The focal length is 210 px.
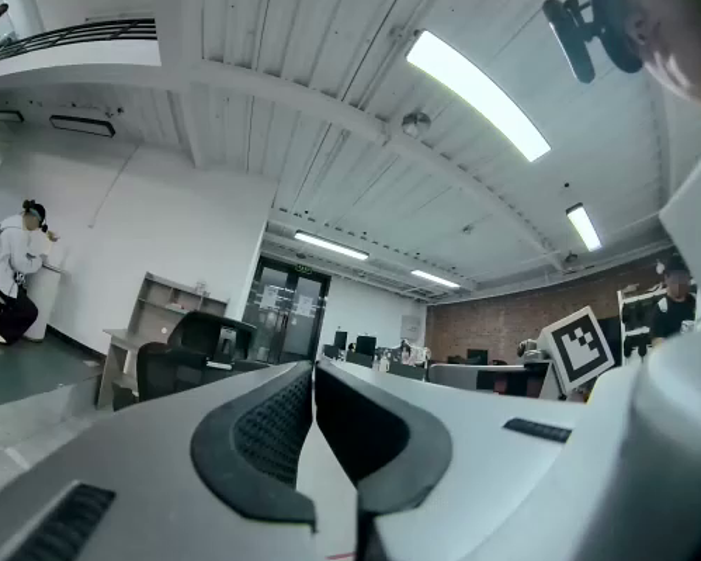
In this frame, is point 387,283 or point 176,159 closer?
point 176,159

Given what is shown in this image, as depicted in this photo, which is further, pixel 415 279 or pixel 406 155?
pixel 415 279

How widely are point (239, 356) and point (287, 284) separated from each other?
4.106 m

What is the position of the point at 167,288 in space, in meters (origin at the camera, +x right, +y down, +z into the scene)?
(-1.770, 0.122, 1.619)

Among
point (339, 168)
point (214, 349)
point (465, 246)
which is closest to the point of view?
point (214, 349)

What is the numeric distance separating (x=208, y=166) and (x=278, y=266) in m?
2.920

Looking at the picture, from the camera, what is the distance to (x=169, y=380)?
511mm

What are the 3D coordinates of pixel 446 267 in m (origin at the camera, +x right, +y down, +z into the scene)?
(2.021, -0.243, 4.405)

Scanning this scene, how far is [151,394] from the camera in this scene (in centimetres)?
47.3

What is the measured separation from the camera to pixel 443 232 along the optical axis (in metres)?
3.147

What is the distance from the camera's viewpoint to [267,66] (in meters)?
1.049

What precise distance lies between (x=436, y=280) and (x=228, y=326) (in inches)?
153.51

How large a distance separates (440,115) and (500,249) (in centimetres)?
279.1

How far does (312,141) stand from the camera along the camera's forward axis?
1785 millimetres

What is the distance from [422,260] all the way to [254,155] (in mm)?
3488

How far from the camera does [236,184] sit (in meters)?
2.107

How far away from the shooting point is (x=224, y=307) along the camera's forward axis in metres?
1.802

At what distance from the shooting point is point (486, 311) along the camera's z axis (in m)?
4.568

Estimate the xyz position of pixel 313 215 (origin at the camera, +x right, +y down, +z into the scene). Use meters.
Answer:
(-0.543, -0.990, 3.099)

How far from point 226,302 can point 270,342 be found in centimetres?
288.8

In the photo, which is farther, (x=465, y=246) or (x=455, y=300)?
(x=455, y=300)

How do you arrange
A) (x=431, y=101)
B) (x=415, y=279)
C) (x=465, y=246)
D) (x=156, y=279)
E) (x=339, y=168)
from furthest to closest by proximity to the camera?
(x=415, y=279) → (x=465, y=246) → (x=339, y=168) → (x=156, y=279) → (x=431, y=101)

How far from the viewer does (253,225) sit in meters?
2.135
